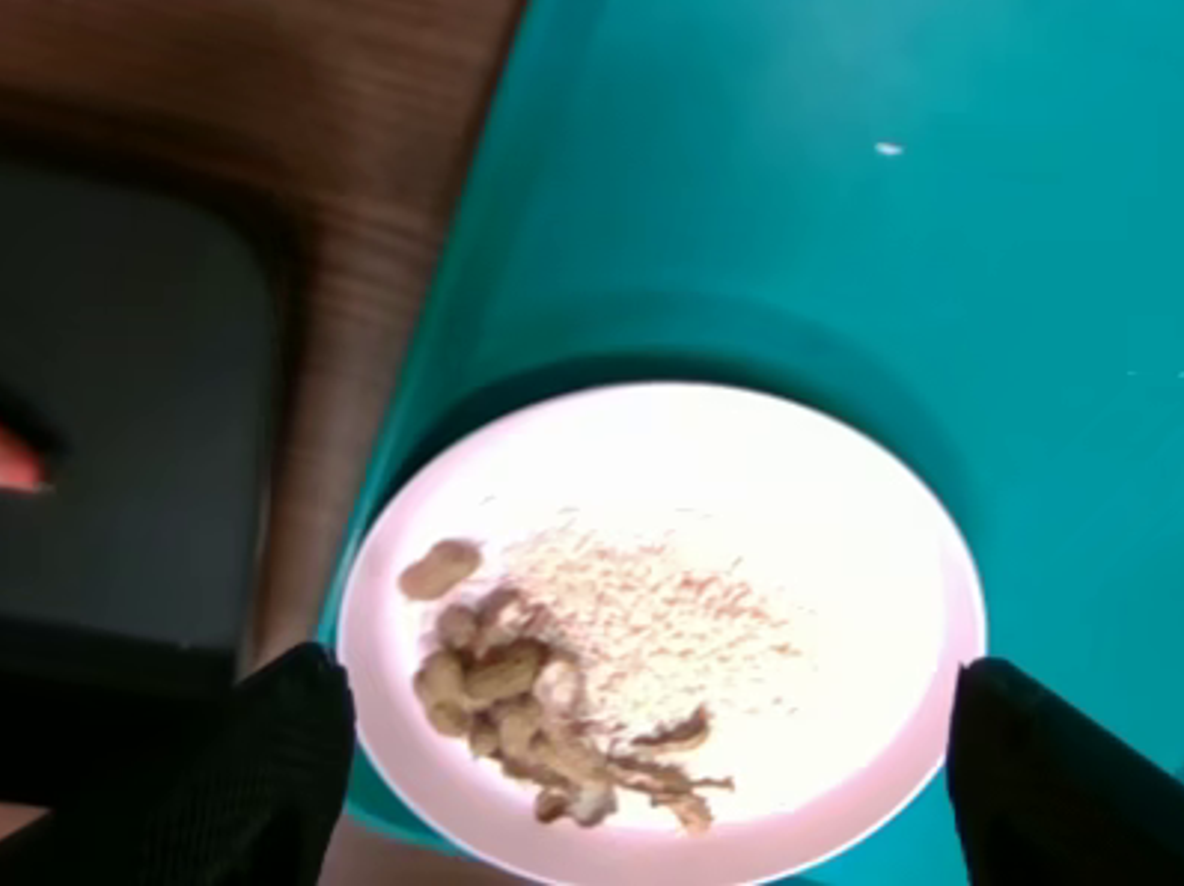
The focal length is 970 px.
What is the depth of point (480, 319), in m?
0.256
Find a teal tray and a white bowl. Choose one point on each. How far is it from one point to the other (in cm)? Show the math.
Teal tray: pixel (1004, 147), depth ~ 24.3 cm
White bowl: pixel (706, 450), depth ~ 26.5 cm
Gap in the image plane ~ 10.8 cm
Depth gap = 26.5 - 24.3 = 2.2 cm
Distance = sqrt(gap in the image plane**2 + depth gap**2) = sqrt(10.8**2 + 2.2**2) = 11.0 cm
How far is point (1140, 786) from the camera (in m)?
0.067
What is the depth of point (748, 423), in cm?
25.8
